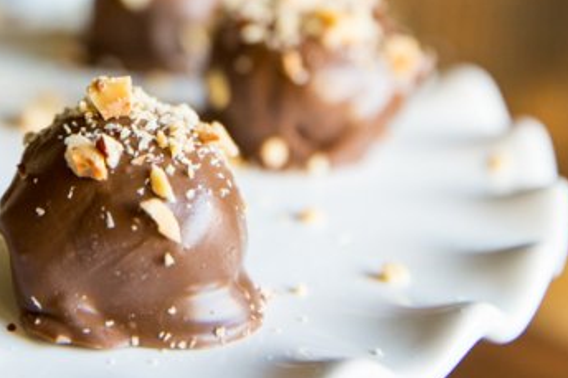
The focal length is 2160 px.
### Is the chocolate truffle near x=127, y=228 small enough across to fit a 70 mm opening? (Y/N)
Y

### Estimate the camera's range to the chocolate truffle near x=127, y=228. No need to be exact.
approximately 255 mm

